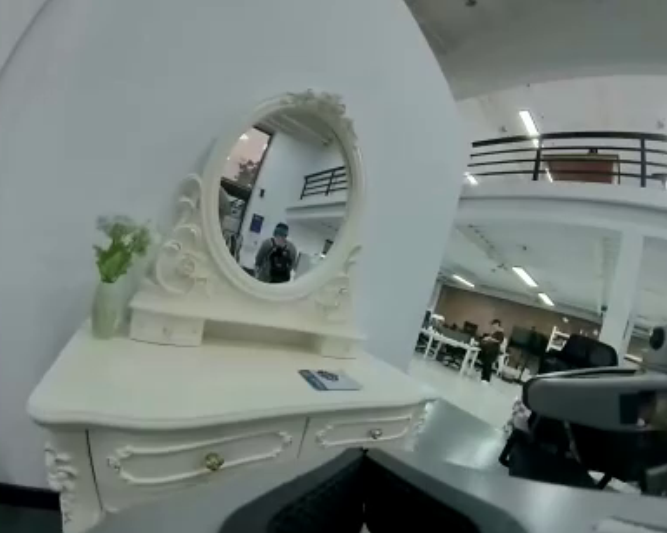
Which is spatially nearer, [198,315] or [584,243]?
[198,315]

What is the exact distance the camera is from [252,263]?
84.1 centimetres

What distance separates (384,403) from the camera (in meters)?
0.599

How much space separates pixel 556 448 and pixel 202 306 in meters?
1.928

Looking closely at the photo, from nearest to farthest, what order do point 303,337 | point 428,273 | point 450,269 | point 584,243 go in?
point 303,337, point 428,273, point 584,243, point 450,269

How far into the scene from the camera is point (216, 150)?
0.720m

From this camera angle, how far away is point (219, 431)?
0.376 metres

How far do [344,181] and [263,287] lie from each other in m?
0.509

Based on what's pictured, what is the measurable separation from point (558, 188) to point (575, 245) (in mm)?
1001

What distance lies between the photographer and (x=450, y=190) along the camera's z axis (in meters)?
1.405

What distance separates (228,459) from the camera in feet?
1.280

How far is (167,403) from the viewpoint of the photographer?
359 millimetres

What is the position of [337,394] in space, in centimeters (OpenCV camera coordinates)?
(0.6, 30.3, 57.0)

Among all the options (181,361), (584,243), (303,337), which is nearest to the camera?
(181,361)

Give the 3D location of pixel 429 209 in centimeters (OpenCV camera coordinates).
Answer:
(48.6, -30.7, 130.4)

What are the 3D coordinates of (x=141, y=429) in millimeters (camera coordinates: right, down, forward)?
(-291, 221, 295)

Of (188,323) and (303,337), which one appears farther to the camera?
(303,337)

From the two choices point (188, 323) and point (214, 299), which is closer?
point (188, 323)

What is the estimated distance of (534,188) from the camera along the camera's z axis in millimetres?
2782

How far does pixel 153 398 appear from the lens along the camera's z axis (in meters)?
0.360

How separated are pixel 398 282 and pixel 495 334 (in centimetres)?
554.1

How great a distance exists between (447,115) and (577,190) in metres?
2.321

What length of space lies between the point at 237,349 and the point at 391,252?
0.763 meters
